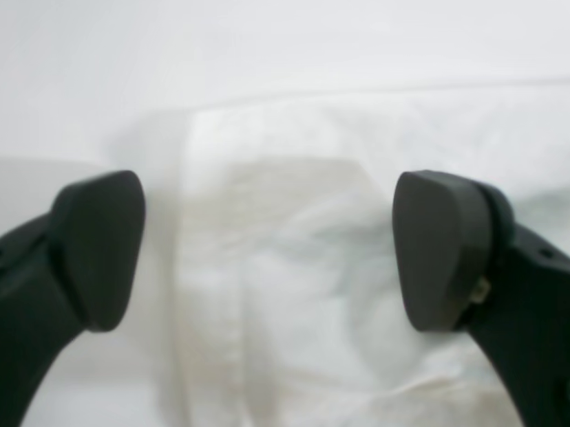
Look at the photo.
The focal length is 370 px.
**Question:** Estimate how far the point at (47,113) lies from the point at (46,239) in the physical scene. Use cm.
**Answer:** 5.8 cm or so.

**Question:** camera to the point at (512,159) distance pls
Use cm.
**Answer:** About 13.2 cm.

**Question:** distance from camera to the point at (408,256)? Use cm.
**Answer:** Somewhere near 9.3 cm.

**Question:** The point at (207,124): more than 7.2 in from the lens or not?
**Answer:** No.

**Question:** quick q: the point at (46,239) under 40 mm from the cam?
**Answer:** No.

